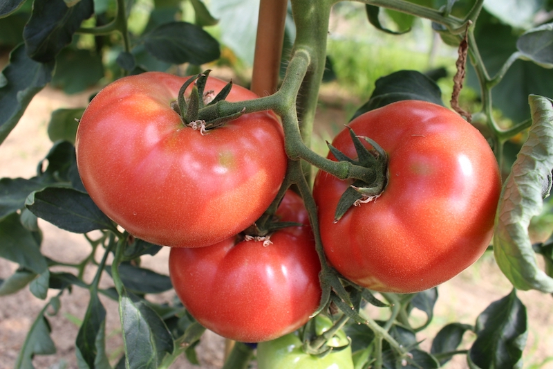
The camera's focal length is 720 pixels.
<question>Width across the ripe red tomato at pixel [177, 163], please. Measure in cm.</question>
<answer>About 8.5 cm.</answer>
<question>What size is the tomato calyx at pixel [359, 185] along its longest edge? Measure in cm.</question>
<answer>It comes to about 3.9 cm.</answer>
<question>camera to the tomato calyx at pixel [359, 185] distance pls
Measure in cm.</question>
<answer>It's roughly 32.5 cm from the lens.</answer>
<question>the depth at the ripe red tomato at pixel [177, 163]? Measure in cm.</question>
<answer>It's about 29.3 cm away.</answer>
